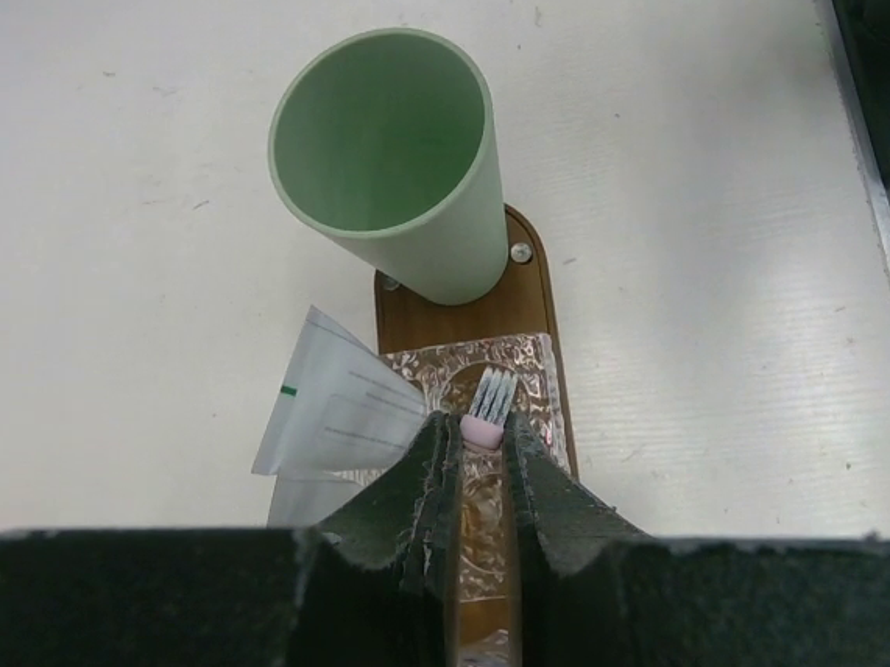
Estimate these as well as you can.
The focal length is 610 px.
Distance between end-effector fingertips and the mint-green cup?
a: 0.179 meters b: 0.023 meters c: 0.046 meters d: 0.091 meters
a
